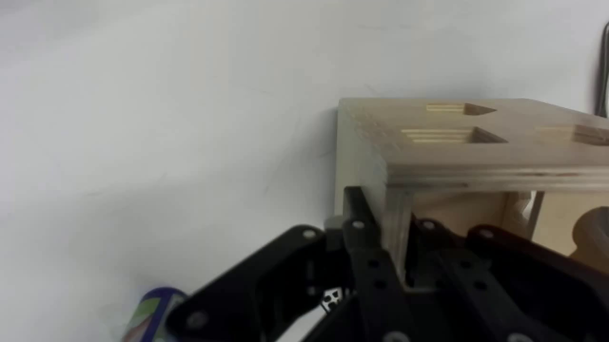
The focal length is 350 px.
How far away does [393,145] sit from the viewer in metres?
0.151

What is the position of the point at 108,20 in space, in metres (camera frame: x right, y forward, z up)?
(-0.142, 0.251, 0.109)

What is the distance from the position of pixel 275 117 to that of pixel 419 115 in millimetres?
115

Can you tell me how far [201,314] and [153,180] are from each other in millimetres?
239

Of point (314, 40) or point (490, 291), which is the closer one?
point (490, 291)

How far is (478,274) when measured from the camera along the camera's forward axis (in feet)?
0.305

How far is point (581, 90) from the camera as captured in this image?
0.292 meters

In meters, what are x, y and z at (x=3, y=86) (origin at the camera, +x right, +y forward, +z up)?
(-0.230, 0.266, 0.065)

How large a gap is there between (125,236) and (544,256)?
31.6 cm

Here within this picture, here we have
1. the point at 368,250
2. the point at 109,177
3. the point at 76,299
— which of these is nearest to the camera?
the point at 368,250

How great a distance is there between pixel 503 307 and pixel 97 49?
0.294 meters

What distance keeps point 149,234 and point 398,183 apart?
26.4cm

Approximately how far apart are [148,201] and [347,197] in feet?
0.703

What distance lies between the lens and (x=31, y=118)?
0.275m

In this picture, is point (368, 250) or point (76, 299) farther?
point (76, 299)

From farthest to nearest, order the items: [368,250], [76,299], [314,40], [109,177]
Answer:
[76,299], [109,177], [314,40], [368,250]

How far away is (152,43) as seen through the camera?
0.258m

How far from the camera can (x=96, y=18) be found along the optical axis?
0.250 meters

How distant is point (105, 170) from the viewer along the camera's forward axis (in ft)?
0.959

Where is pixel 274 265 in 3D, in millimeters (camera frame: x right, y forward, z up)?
(-9, 103, -27)

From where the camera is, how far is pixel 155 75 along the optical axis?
0.267m

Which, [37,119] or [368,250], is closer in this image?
[368,250]

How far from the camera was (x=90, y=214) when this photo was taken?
30.6cm
